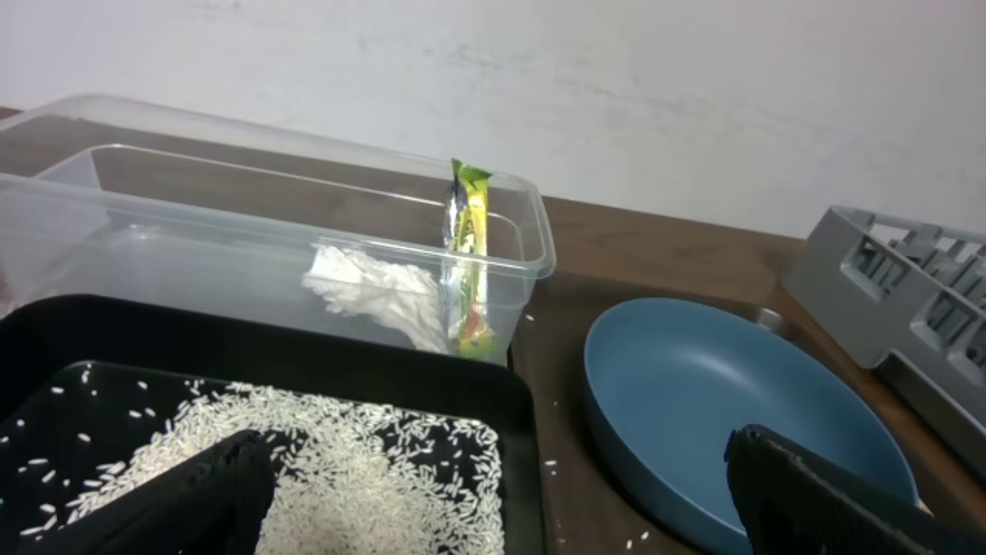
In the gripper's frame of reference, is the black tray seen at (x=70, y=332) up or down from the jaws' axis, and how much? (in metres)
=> The up/down move of the end effector in its own frame that lines it up with the black tray seen at (x=70, y=332) is 0.07 m down.
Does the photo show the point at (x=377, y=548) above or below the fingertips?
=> The point at (x=377, y=548) appears below the fingertips in the photo.
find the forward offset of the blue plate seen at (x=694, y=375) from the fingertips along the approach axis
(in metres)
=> 0.24 m ahead.
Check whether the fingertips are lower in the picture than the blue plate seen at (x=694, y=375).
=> Yes.
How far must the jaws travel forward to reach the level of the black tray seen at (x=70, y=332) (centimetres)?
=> Around 15 cm to go.
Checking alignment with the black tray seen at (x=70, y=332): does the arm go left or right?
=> I'm going with left.
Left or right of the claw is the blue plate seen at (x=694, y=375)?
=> It's right for the blue plate seen at (x=694, y=375).
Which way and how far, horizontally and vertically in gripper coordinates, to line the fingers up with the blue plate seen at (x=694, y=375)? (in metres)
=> It's 0.15 m to the right and 0.16 m down in the gripper's frame.
